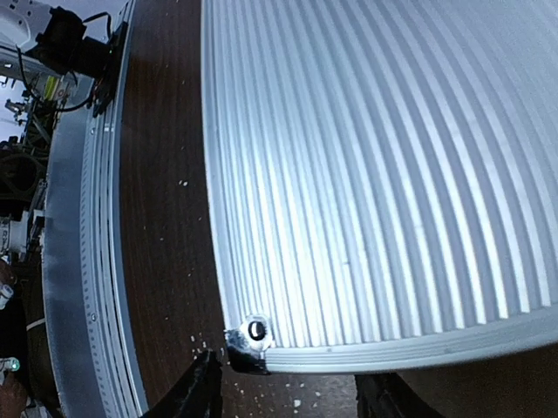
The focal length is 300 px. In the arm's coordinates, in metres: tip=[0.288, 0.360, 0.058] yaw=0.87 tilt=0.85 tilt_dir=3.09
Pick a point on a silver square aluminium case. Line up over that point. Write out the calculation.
Silver square aluminium case: pixel (382, 148)
Where the gripper would land: (287, 365)
Gap right in the picture ≈ 0.041 m
Gap up in the picture ≈ 0.061 m
Picture right, in the arm's axes = (cos(yaw), sin(yaw)) = (cos(0.87), sin(0.87)) = (0.645, 0.764)
Picture up, in the arm's axes = (-sin(yaw), cos(yaw)) = (-0.764, 0.645)
Move = gap right * picture right + gap up * picture up = 0.041 * (0.645, 0.764) + 0.061 * (-0.764, 0.645) = (-0.020, 0.071) m
Goal = tip + move = (0.288, 0.360) + (-0.020, 0.071) = (0.268, 0.431) m
Distance to move = sqrt((-0.020)^2 + 0.071^2) = 0.074 m
Lined up already (within 0.02 m)? 0.074 >= 0.02, so no
